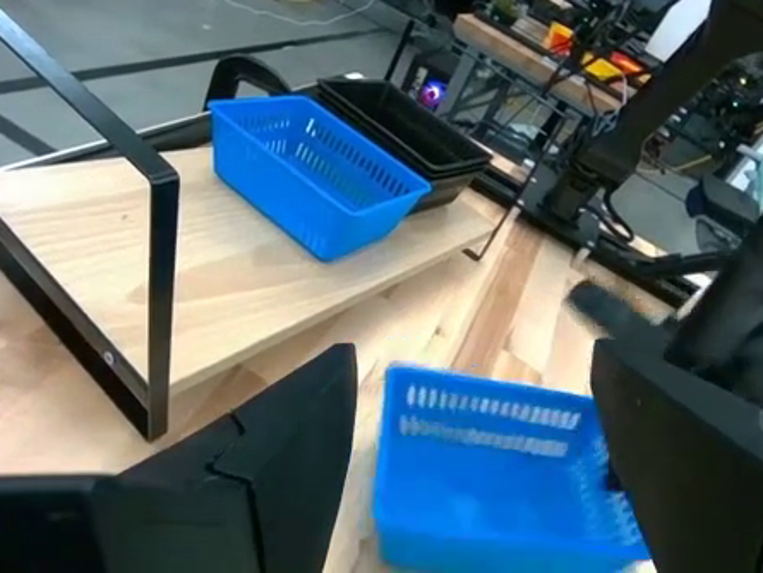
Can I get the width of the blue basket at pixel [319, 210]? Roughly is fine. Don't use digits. Sixteen centimetres.
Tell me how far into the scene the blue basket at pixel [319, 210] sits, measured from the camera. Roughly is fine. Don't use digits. Thirty-nine centimetres.
